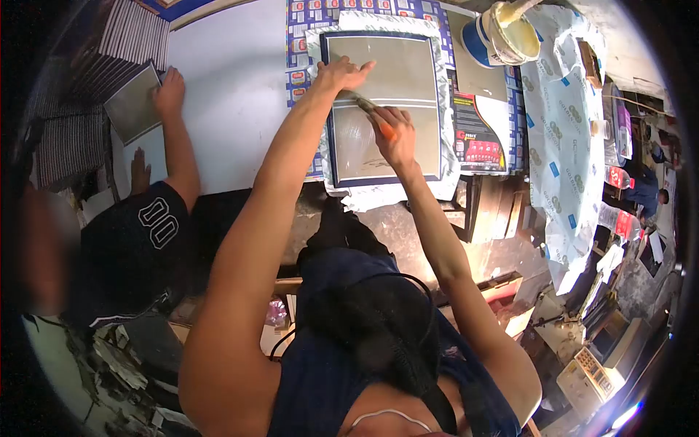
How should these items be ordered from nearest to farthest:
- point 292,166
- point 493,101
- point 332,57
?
point 292,166
point 332,57
point 493,101

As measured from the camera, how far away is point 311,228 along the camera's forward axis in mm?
1509

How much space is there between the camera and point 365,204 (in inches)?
25.29

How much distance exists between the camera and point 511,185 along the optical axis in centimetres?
80.0

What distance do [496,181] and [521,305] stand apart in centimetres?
173.1

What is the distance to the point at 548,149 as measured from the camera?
19.04 inches

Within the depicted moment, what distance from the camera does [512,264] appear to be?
1.79 metres

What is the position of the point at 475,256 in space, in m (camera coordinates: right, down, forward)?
(1.072, 0.329, 1.657)

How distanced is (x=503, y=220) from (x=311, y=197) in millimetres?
1116

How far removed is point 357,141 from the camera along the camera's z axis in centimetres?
53.9

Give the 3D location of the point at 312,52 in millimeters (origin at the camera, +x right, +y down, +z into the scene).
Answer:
(-96, -429, 459)

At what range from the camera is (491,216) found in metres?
0.84

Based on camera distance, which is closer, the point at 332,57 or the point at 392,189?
the point at 332,57

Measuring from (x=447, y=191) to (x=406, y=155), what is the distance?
317mm

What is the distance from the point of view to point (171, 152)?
0.38 meters

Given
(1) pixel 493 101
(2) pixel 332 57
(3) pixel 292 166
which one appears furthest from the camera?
(1) pixel 493 101

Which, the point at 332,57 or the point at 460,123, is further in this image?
the point at 460,123

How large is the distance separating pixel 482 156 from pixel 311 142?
548 millimetres

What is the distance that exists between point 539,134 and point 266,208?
0.81m

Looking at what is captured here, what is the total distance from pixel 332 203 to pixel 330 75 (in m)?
0.90

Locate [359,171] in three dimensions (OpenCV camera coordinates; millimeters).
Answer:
(25, -119, 568)

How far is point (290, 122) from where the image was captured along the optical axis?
0.28 metres
